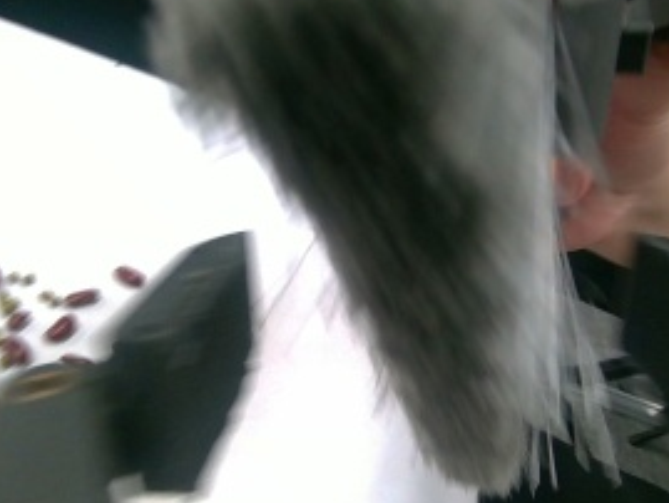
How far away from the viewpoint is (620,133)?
171 millimetres

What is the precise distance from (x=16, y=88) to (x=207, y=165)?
0.541ft

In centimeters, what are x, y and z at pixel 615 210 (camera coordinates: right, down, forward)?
(11.3, -1.6, 20.7)

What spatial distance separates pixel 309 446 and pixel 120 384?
0.181 meters

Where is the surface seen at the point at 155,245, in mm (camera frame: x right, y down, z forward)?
(-104, -4, 328)

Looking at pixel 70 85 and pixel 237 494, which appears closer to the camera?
pixel 237 494

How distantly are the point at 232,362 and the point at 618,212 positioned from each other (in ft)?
0.589

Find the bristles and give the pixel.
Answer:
(391,195)

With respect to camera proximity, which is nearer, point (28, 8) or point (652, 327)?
point (652, 327)

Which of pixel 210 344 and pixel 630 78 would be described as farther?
pixel 630 78

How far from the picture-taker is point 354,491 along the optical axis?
225 millimetres

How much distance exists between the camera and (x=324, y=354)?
0.940 ft

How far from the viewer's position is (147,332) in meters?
0.073

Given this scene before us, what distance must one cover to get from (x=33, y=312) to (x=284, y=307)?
12.1 centimetres

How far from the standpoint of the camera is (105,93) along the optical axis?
0.478 meters

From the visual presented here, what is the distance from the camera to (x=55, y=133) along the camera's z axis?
0.402 m

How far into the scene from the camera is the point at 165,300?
0.266ft

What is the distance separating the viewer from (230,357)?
8.9 centimetres
